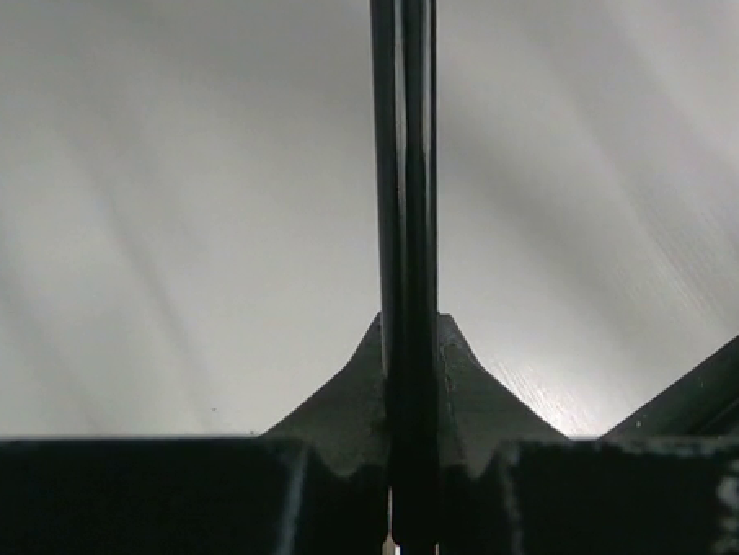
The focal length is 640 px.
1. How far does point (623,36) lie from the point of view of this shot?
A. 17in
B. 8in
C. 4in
A
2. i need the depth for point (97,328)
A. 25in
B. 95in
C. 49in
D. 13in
D
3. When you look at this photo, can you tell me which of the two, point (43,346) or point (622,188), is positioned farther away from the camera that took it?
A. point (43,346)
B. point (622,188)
B
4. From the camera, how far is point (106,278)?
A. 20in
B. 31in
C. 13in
C
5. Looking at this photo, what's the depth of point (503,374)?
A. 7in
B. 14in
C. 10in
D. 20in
B
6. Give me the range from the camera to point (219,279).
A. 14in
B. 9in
A
